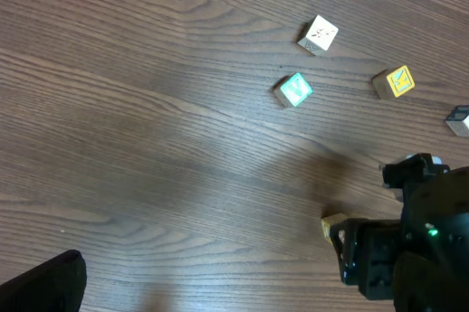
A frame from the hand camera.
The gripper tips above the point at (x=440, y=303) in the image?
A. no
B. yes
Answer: B
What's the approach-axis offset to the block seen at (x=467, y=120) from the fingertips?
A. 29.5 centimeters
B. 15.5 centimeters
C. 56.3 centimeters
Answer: A
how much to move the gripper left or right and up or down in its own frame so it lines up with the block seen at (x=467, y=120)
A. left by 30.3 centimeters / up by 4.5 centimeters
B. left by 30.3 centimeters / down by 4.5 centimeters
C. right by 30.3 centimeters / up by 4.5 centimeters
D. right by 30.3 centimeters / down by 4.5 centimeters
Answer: D
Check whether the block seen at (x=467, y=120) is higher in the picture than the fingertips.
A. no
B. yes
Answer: B
